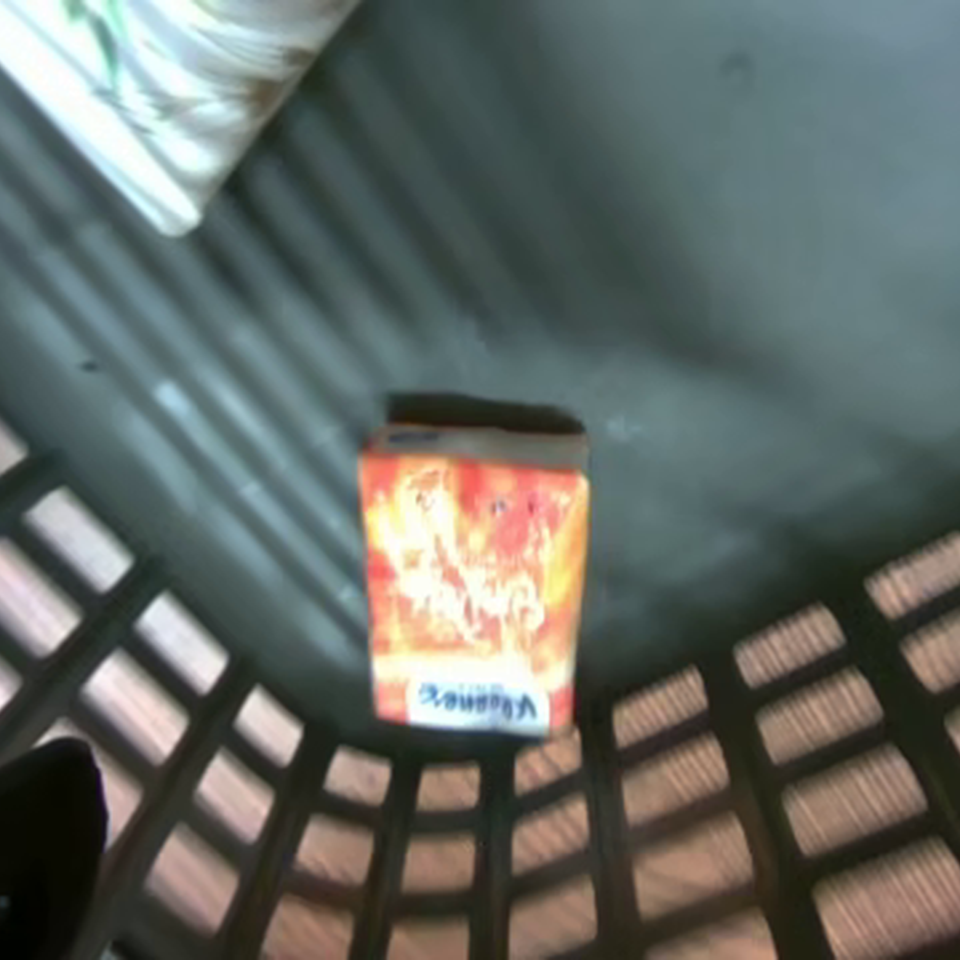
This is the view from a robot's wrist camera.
How much lateral travel brings the tool tip in line with the small orange tissue packet @ (476, 494)? Answer in mm. Spell it out.
Answer: Left by fourteen millimetres.
How far does the arm still need to advance before the fingertips are even with the small orange tissue packet @ (476, 494)? Answer in mm. Spell it out.
Answer: Ninety-seven millimetres.
